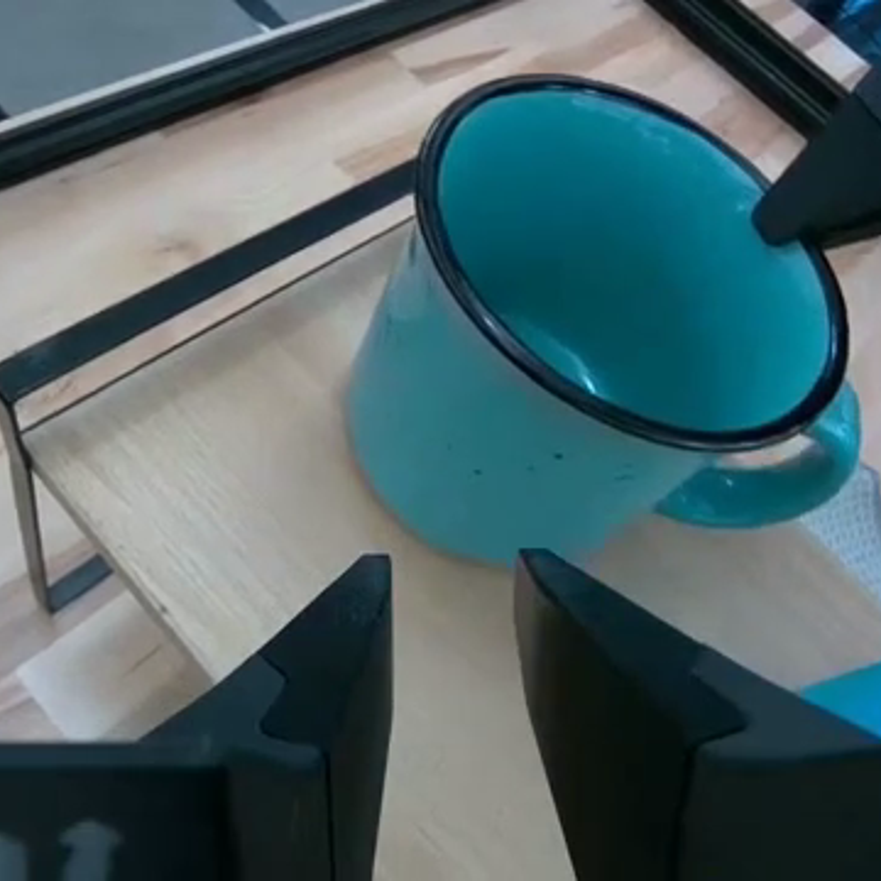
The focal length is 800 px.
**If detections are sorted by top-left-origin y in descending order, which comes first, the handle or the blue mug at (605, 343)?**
The handle

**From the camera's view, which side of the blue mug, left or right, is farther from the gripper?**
Right

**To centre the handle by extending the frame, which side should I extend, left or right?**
Right

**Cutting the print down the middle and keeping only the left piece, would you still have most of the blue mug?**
No

